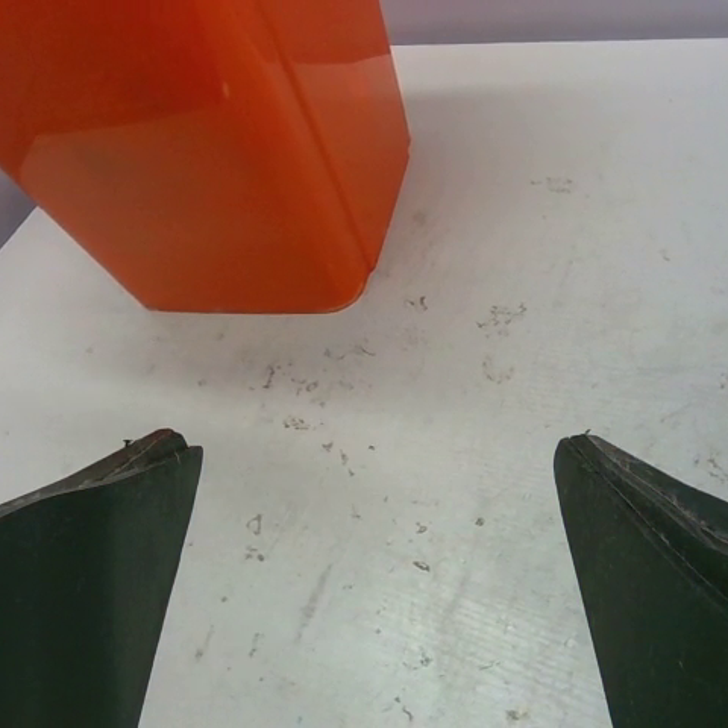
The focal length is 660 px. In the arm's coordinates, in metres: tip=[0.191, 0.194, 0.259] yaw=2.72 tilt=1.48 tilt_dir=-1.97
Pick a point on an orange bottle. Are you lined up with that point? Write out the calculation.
Orange bottle: at (188, 120)
Where the gripper would land, going straight down: (512, 660)
Offset right in the picture: about -0.136 m
Offset up in the picture: about 0.270 m
Picture right, in the arm's axes = (cos(yaw), sin(yaw)) = (cos(2.72), sin(2.72)) = (-0.912, 0.409)
Picture up, in the arm's axes = (-sin(yaw), cos(yaw)) = (-0.409, -0.912)
Move = offset right * picture right + offset up * picture up = -0.136 * (-0.912, 0.409) + 0.270 * (-0.409, -0.912) = (0.014, -0.302) m
Target = tip + move = (0.191, 0.194) + (0.014, -0.302) = (0.205, -0.108) m
Distance to move = sqrt(0.014^2 + (-0.302)^2) = 0.302 m
Lined up (within 0.02 m)? 0.302 >= 0.02, so no
